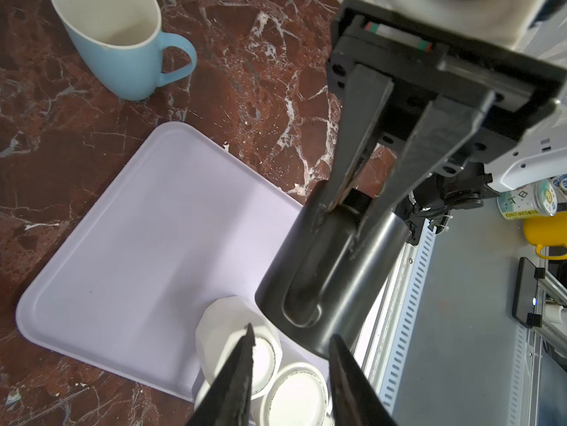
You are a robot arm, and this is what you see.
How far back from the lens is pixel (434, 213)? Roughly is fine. approx. 46 cm
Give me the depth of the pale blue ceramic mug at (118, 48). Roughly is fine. approx. 22 cm
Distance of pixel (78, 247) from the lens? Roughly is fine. approx. 27 cm
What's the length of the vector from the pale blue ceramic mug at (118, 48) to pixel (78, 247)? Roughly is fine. approx. 20 cm
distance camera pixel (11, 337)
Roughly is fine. approx. 24 cm
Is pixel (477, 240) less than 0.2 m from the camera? no
